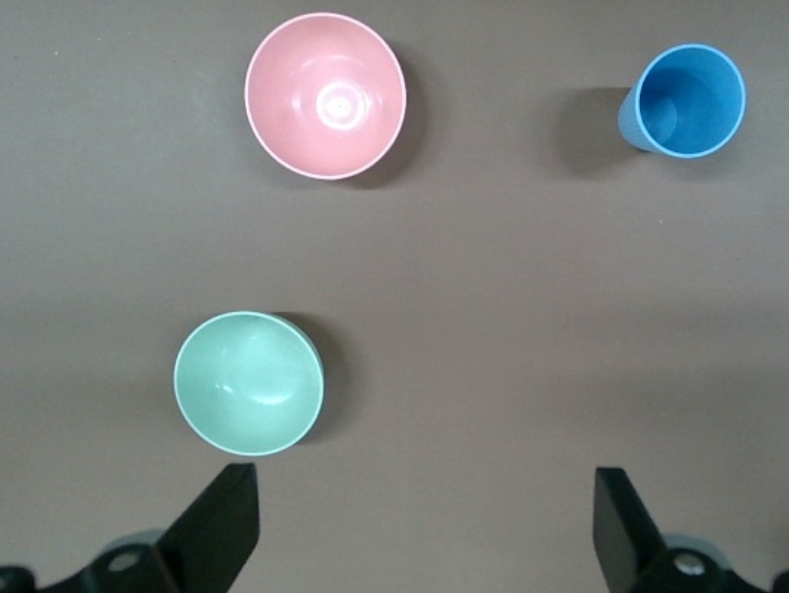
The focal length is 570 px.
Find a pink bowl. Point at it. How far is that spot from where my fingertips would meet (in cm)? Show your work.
Where the fingertips would meet: pixel (431, 479), depth ~ 16.4 cm
Pink bowl: pixel (325, 87), depth ~ 51.3 cm
Ahead = object depth - fingertip depth = 51.3 - 16.4 = 34.9 cm
Right of the fingertips ~ -11.8 cm
Down from the fingertips ~ -22.5 cm
Straight-line distance = sqrt(ahead**2 + right**2 + down**2) = sqrt(34.9**2 + (-11.8)**2 + (-22.5)**2) = 43.2 cm
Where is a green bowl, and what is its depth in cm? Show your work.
Pixel: (247, 373)
Opposite edges: (175, 383), (322, 383)
Size in pixels = 322 - 175 = 147 px
Actual size ~ 13.2 cm
Depth = focal length * actual size / size in pixels = 570 * 13.2 / 147 = 51.2 cm
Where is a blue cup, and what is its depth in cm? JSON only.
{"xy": [683, 110], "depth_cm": 50.9}
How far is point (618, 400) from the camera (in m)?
0.565
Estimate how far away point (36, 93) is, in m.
0.527
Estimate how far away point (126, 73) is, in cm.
52.4
